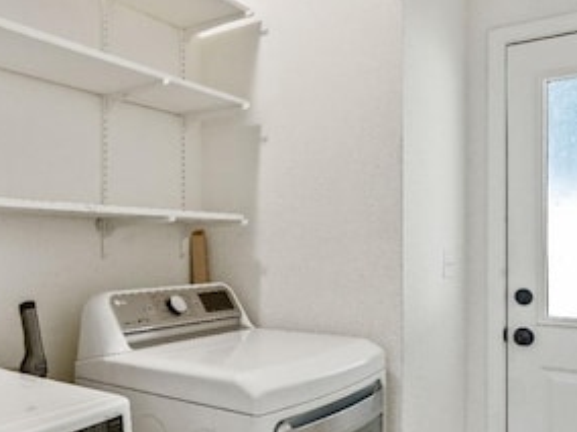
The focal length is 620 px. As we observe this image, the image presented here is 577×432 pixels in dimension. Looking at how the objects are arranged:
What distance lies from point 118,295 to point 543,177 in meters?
1.69

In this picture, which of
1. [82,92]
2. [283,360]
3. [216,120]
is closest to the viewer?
[283,360]

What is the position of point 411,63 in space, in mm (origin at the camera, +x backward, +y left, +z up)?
(-2117, -390, 488)

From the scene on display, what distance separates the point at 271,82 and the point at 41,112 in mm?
827

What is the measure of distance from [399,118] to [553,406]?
4.26ft

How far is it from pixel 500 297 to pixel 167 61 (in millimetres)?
1596

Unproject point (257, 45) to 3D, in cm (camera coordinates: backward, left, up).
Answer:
(-235, 12, 62)

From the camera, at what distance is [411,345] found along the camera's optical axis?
2.04 metres

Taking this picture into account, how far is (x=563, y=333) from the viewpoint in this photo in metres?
2.45

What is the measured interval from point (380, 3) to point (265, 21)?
1.48 feet

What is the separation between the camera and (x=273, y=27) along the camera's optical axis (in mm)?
2314

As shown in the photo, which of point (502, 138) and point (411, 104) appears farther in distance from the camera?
point (502, 138)

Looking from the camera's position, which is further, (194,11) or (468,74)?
(468,74)

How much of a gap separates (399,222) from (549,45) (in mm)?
1058

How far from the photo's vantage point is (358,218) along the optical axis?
6.85 ft

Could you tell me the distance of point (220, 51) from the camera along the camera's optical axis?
2458 mm

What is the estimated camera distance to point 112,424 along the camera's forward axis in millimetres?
1063

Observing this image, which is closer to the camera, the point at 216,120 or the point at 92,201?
the point at 92,201

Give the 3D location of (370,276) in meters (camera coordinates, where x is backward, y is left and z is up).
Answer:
(-2.05, -0.26, -0.20)

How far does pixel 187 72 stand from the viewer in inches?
96.0

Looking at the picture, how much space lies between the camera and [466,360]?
259 centimetres

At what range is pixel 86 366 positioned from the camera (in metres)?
1.67

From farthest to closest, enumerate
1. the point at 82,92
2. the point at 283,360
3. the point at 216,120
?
the point at 216,120
the point at 82,92
the point at 283,360
